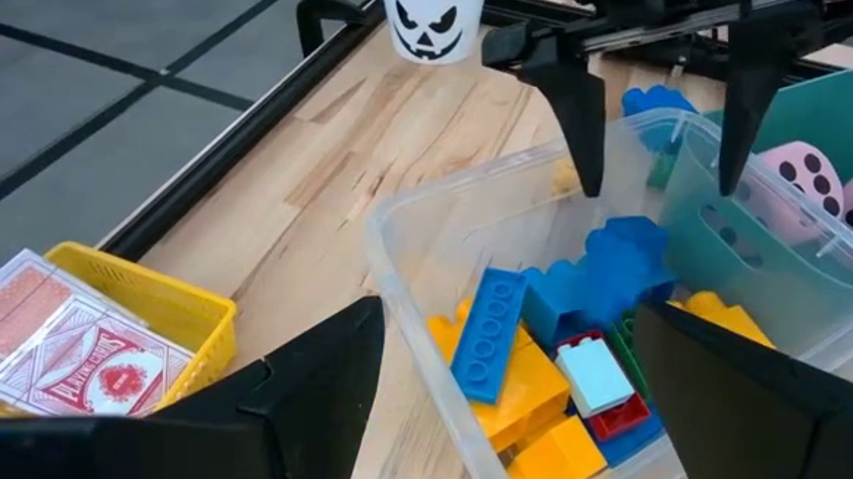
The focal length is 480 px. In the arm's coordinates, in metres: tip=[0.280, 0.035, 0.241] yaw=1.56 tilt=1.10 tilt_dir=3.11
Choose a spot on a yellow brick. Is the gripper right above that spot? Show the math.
Yellow brick: pixel (563, 459)
Going straight down, the gripper lands at: (486, 467)
Gap right in the image: about 0.050 m
Gap up in the image: about 0.031 m
Image right, in the arm's axes = (cos(yaw), sin(yaw)) = (cos(1.56), sin(1.56)) = (0.011, 1.000)
Image up, in the arm's axes = (-sin(yaw), cos(yaw)) = (-1.000, 0.011)
Move = gap right * image right + gap up * image up = 0.050 * (0.011, 1.000) + 0.031 * (-1.000, 0.011) = (-0.030, 0.050) m
Target = tip + move = (0.280, 0.035) + (-0.030, 0.050) = (0.250, 0.085) m
Distance to move = sqrt((-0.030)^2 + 0.050^2) = 0.058 m
Lined up (within 0.02 m)? 0.058 >= 0.02, so no
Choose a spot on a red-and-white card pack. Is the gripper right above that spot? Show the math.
Red-and-white card pack: pixel (93, 366)
Going straight down, the gripper lands at: (486, 467)
Gap right in the image: about -0.234 m
Gap up in the image: about 0.076 m
Image right, in the arm's axes = (cos(yaw), sin(yaw)) = (cos(1.56), sin(1.56)) = (0.011, 1.000)
Image up, in the arm's axes = (-sin(yaw), cos(yaw)) = (-1.000, 0.011)
Move = gap right * image right + gap up * image up = -0.234 * (0.011, 1.000) + 0.076 * (-1.000, 0.011) = (-0.079, -0.233) m
Target = tip + move = (0.280, 0.035) + (-0.079, -0.233) = (0.201, -0.198) m
Distance to move = sqrt((-0.079)^2 + (-0.233)^2) = 0.246 m
Lined up (within 0.02 m)? 0.246 >= 0.02, so no
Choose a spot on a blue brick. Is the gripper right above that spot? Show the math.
Blue brick: pixel (485, 348)
Going straight down, the gripper lands at: (486, 467)
Gap right in the image: about 0.005 m
Gap up in the image: about 0.092 m
Image right, in the arm's axes = (cos(yaw), sin(yaw)) = (cos(1.56), sin(1.56)) = (0.011, 1.000)
Image up, in the arm's axes = (-sin(yaw), cos(yaw)) = (-1.000, 0.011)
Move = gap right * image right + gap up * image up = 0.005 * (0.011, 1.000) + 0.092 * (-1.000, 0.011) = (-0.092, 0.006) m
Target = tip + move = (0.280, 0.035) + (-0.092, 0.006) = (0.188, 0.041) m
Distance to move = sqrt((-0.092)^2 + 0.006^2) = 0.092 m
Lined up (within 0.02 m)? 0.092 >= 0.02, so no
